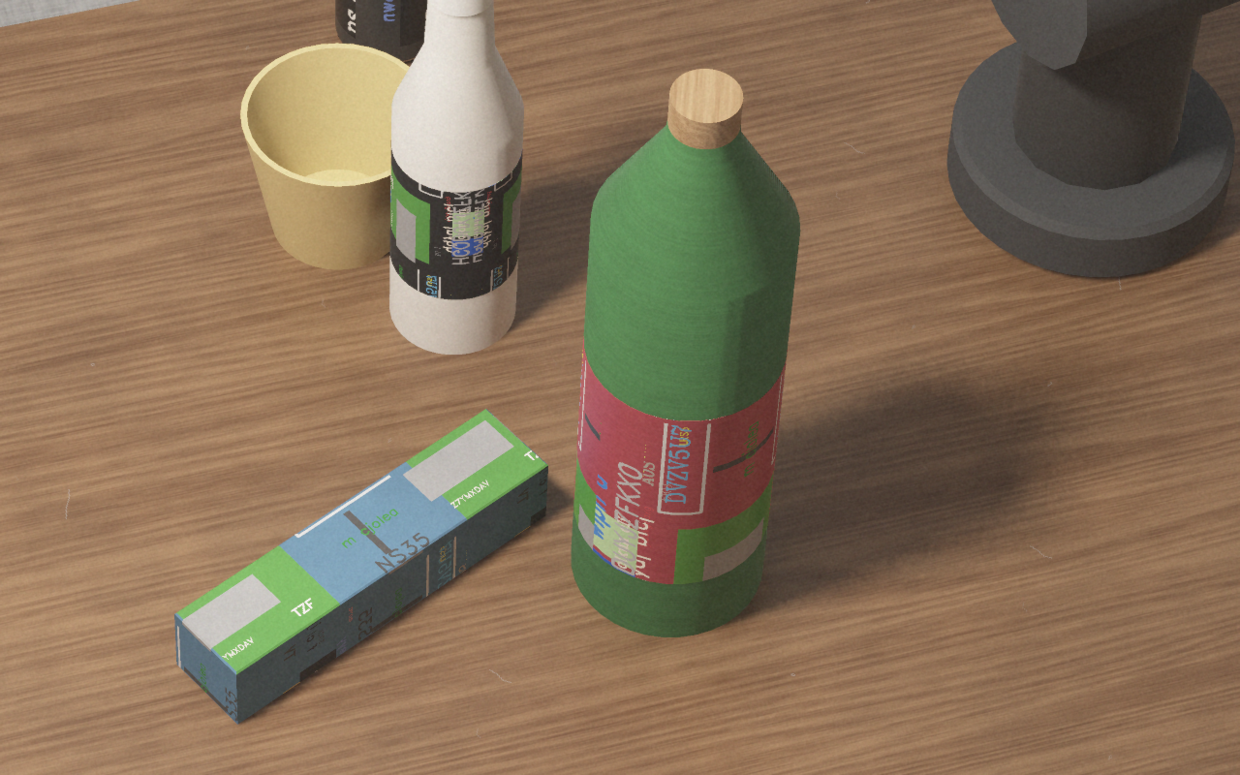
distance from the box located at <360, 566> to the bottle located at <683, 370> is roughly 20 cm
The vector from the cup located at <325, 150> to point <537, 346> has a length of 15 cm.
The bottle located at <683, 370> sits 203 cm from the camera.
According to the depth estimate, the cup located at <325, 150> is 233 cm from the camera.
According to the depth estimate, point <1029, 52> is 224 cm from the camera.
